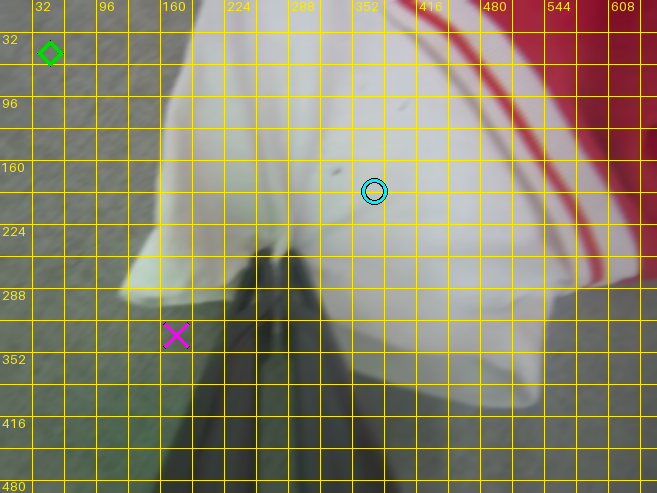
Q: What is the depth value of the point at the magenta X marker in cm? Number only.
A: 8.9
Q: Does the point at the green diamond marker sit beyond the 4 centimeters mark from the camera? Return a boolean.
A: True
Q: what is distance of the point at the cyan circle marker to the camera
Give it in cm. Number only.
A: 9.7
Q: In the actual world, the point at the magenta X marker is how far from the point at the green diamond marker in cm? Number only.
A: 9.1
